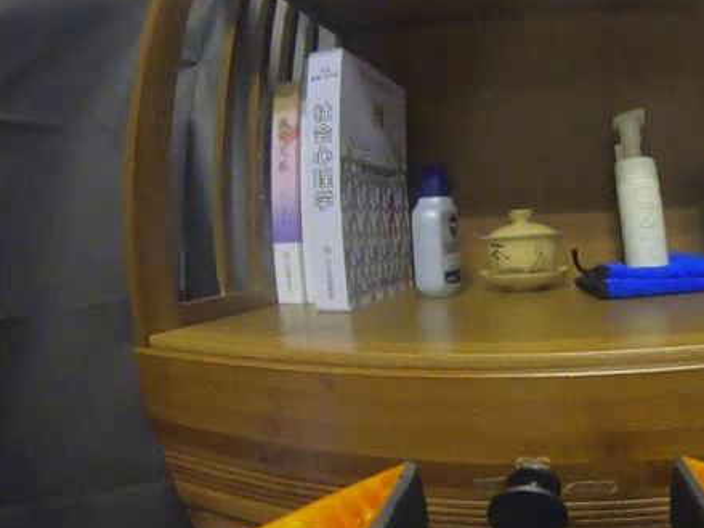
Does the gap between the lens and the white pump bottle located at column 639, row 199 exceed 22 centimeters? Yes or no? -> yes
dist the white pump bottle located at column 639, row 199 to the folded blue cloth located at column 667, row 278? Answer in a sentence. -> The Euclidean distance from the white pump bottle located at column 639, row 199 to the folded blue cloth located at column 667, row 278 measures 11.7 centimeters.
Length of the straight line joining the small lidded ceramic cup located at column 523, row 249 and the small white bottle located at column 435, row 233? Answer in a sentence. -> The direct distance between the small lidded ceramic cup located at column 523, row 249 and the small white bottle located at column 435, row 233 works out to 8.1 centimeters.
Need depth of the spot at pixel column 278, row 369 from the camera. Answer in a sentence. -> The camera's distance to the spot at pixel column 278, row 369 comes out to 29.0 centimeters.
